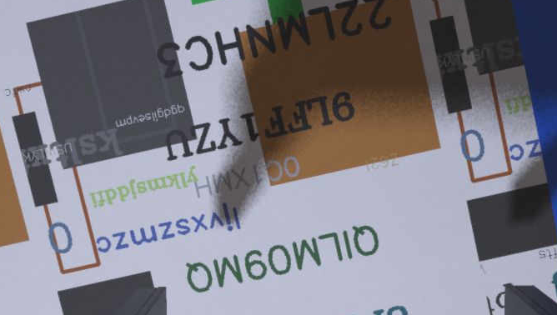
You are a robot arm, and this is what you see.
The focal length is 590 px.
- Can you tell how far point (275, 236) is from the camera?
A) 33.5 cm
B) 20.4 cm
- B
- Depth of point (186, 308) from the viewer?
A) 14.4 cm
B) 20.7 cm
- B
- Distance of point (63, 158) from the lens?
A) 84.0 cm
B) 170.4 cm
C) 20.4 cm
D) 41.4 cm
- C
